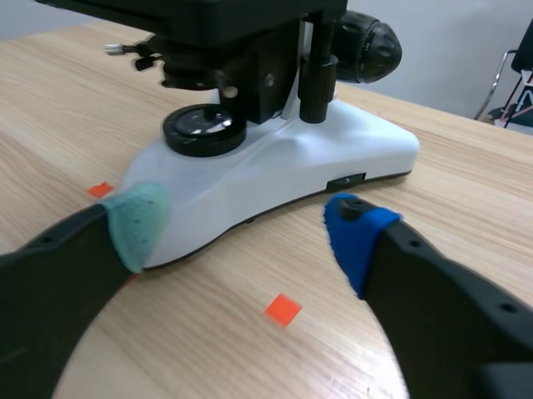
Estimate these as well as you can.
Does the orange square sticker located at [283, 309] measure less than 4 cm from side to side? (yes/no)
Yes.

